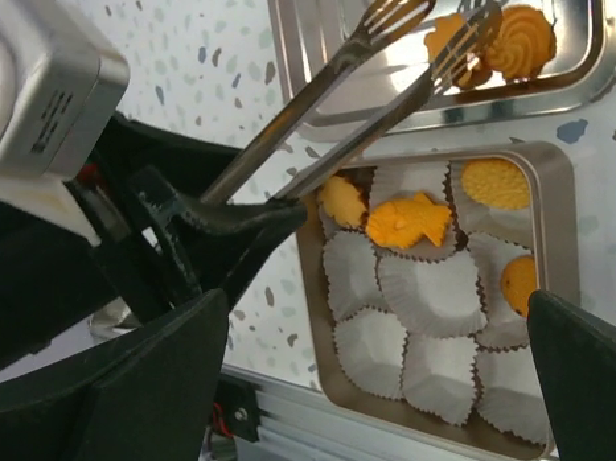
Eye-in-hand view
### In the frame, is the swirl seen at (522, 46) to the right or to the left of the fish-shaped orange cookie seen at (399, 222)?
right

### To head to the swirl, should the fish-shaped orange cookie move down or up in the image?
up

